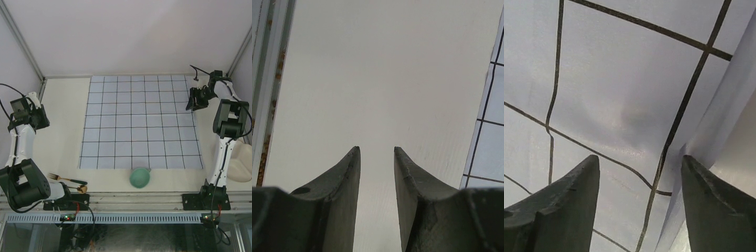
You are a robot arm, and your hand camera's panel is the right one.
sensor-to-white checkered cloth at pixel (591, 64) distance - 160 millimeters
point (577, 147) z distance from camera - 193 millimeters
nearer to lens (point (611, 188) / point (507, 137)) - Point (611, 188)
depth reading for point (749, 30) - 115 millimeters
